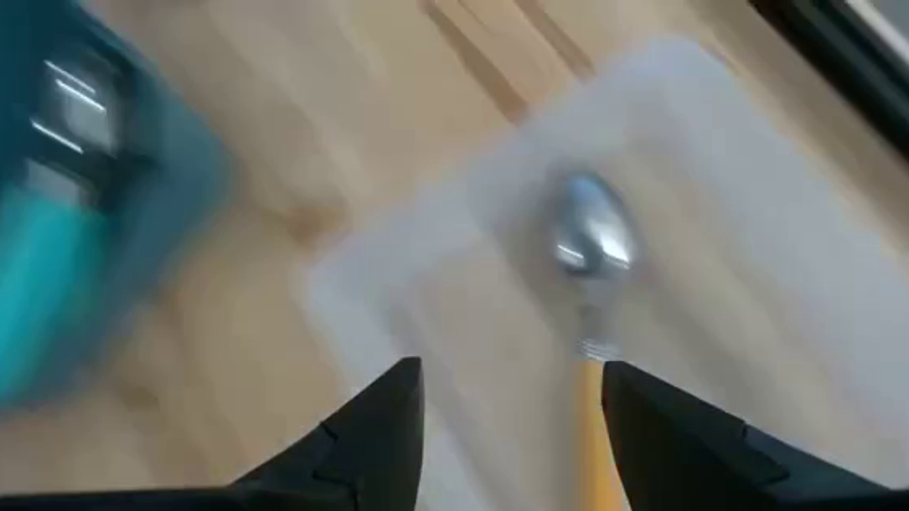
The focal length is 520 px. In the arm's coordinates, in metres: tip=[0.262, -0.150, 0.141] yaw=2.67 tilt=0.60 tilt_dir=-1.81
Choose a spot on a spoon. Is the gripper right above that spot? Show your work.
Spoon: at (593, 231)
Going straight down, the gripper lands at: (546, 394)
Offset right in the image ≈ 0.024 m
Offset up in the image ≈ 0.076 m
Image right, in the arm's axes = (cos(yaw), sin(yaw)) = (cos(2.67), sin(2.67)) = (-0.891, 0.454)
Image up, in the arm's axes = (-sin(yaw), cos(yaw)) = (-0.454, -0.891)
Move = offset right · image right + offset up · image up = 0.024 · (-0.891, 0.454) + 0.076 · (-0.454, -0.891) = (-0.056, -0.057) m
New position = tip + move = (0.262, -0.150) + (-0.056, -0.057) = (0.206, -0.207) m
Distance to move = √((-0.056)² + (-0.057)²) = 0.080 m
Lined up (within 0.02 m)? 0.080 ≥ 0.02, so no
